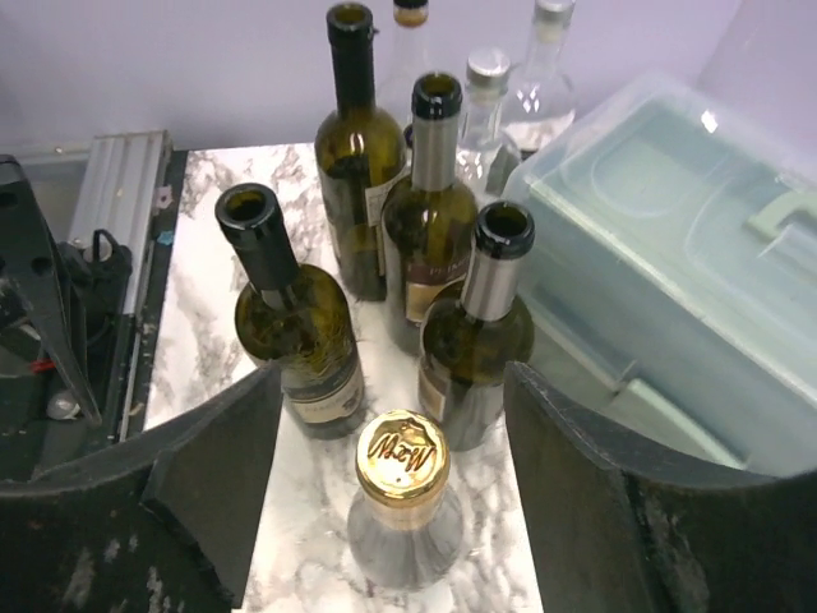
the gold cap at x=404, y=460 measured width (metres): 0.03
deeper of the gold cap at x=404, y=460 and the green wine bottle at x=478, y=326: green wine bottle
